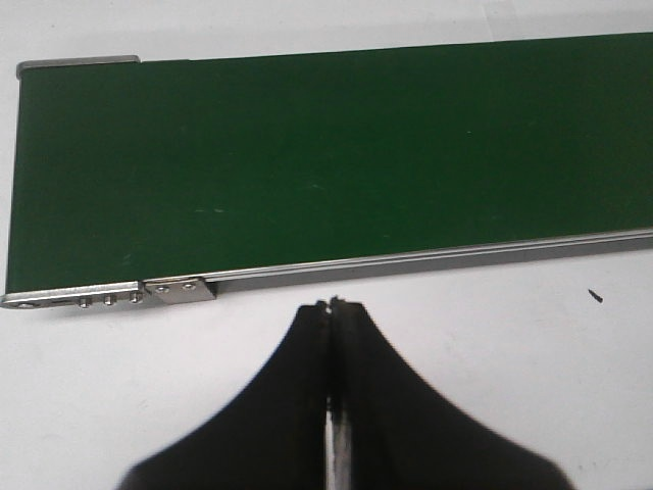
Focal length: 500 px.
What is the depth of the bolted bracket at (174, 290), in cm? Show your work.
Actual size ≈ 4.5 cm
Edges: (150, 293), (216, 287)
Size in the image = √((216 - 150)² + (293 - 287)²) = 66 px
Depth = focal length × actual size / size in the image = 500 × 4.5 / 66 = 34.1 cm
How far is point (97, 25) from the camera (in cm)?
42.4
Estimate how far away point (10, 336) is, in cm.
34.6
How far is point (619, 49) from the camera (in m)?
0.370
